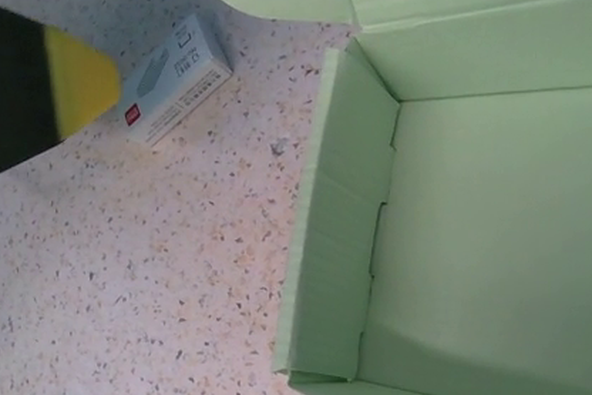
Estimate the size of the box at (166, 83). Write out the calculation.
True size ~ 5.6 cm
Opposite edges: (124, 121), (215, 40)
Apparent size = sqrt((215 - 124)**2 + (121 - 40)**2) = 122 px
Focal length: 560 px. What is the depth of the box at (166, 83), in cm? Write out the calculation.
Depth = focal length * true size / apparent size = 560 * 5.6 / 122 = 25.7 cm
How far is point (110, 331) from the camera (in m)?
0.257
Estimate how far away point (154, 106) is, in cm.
24.8
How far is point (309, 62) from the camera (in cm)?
22.4
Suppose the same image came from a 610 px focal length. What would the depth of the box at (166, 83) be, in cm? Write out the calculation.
Depth = focal length * true size / apparent size = 610 * 5.6 / 122 = 28.0 cm
